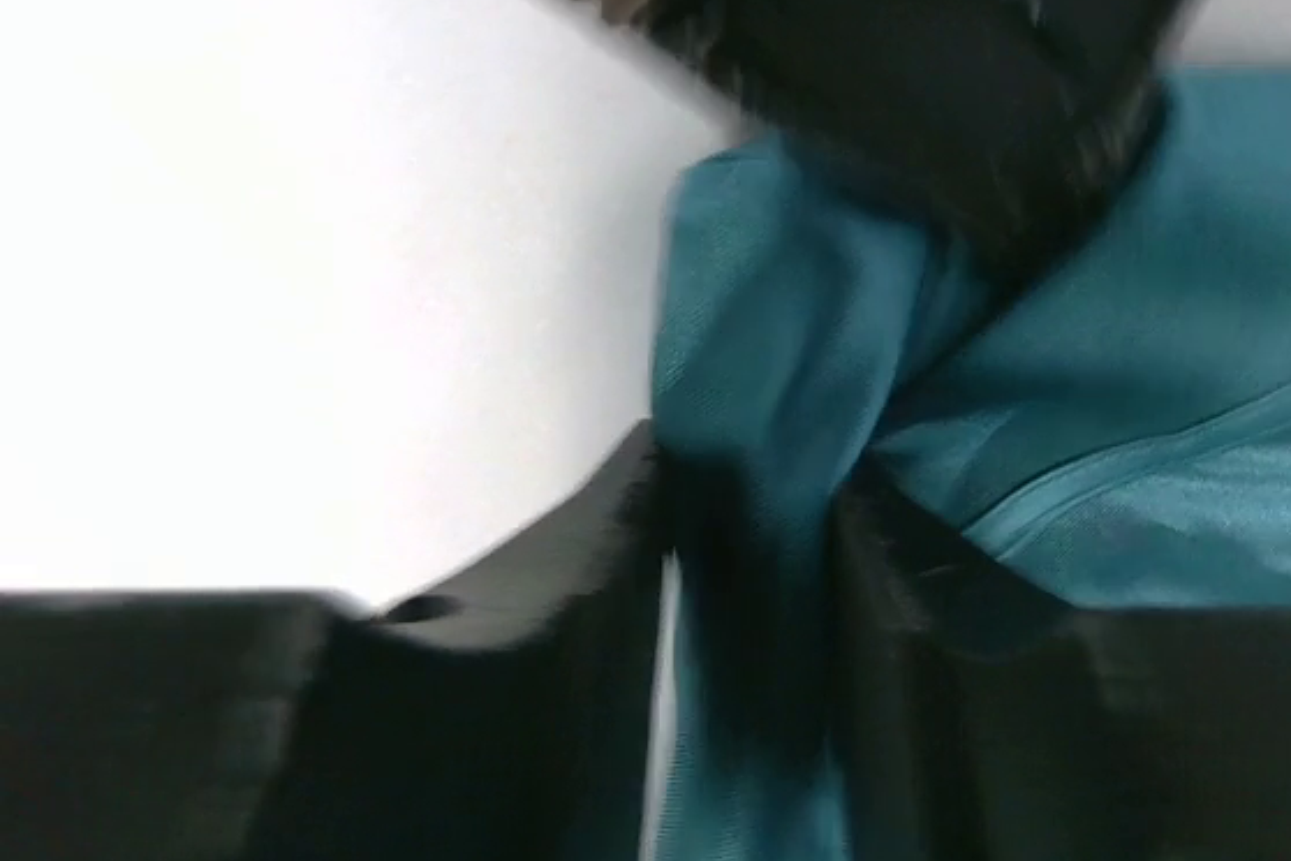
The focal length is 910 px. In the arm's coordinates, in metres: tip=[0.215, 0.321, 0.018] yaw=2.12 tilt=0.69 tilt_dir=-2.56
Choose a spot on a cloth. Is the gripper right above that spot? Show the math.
Cloth: at (1227, 413)
Where the gripper would land: (743, 441)
Offset right in the image: about 0.078 m
Offset up in the image: about 0.005 m
Image right, in the arm's axes = (cos(yaw), sin(yaw)) = (cos(2.12), sin(2.12)) = (-0.522, 0.853)
Image up, in the arm's axes = (-sin(yaw), cos(yaw)) = (-0.853, -0.522)
Move = offset right * image right + offset up * image up = 0.078 * (-0.522, 0.853) + 0.005 * (-0.853, -0.522) = (-0.045, 0.064) m
Target = tip + move = (0.215, 0.321) + (-0.045, 0.064) = (0.170, 0.385) m
Length of the move = sqrt((-0.045)^2 + 0.064^2) = 0.078 m
Lined up (within 0.02 m)? 0.078 >= 0.02, so no
